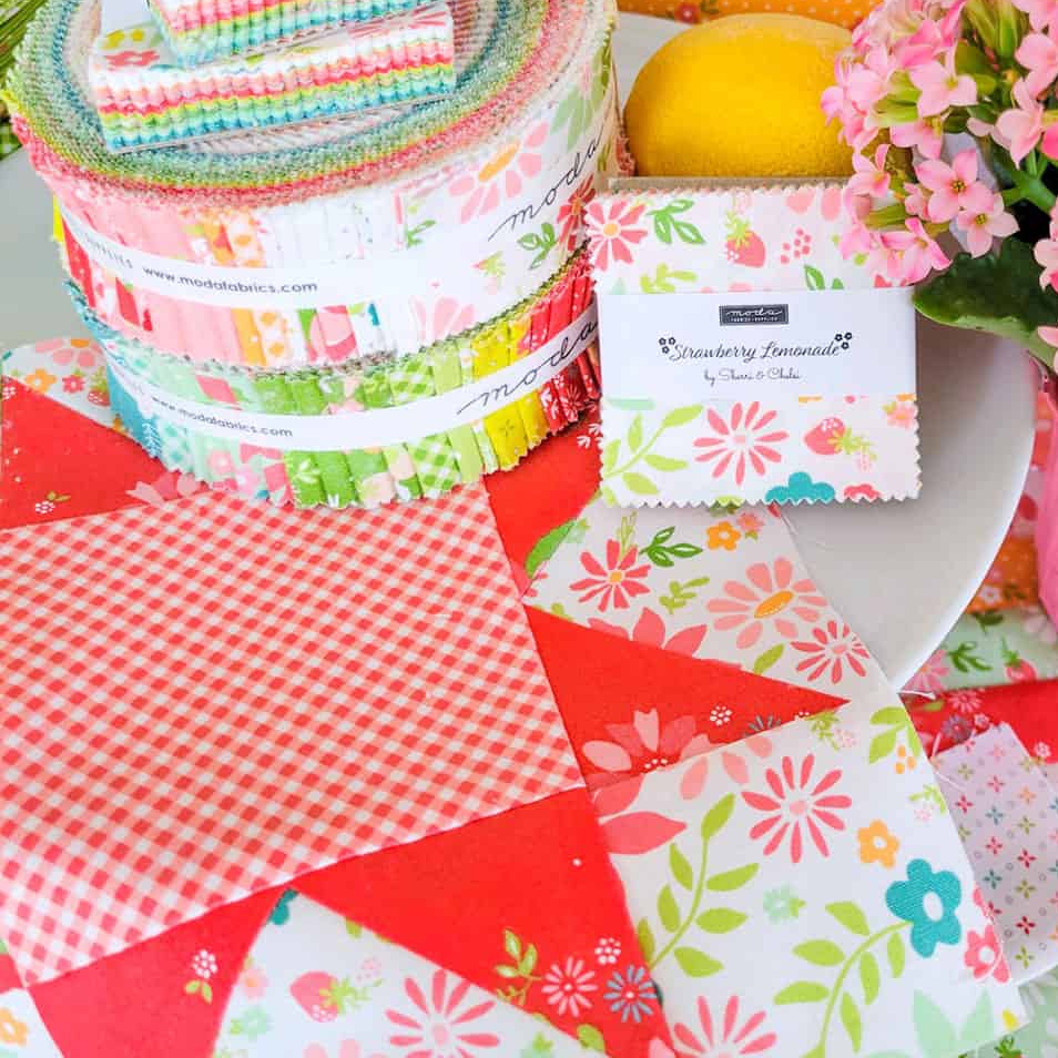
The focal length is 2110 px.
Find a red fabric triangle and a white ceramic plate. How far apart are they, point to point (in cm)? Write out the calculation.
Red fabric triangle: pixel (654, 699), depth ≈ 40.5 cm
White ceramic plate: pixel (956, 467), depth ≈ 44.5 cm
Offset across the image ≈ 7.7 cm
Depth offset = 44.5 - 40.5 = 4.0 cm
Straight-line distance = √(offset across the image² + depth offset²) = √(7.7² + 4.0²) = 8.7 cm
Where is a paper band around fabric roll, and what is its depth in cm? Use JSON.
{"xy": [370, 407], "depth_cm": 42.8}
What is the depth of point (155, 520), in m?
0.438
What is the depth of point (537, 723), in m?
0.401
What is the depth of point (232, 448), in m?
0.436
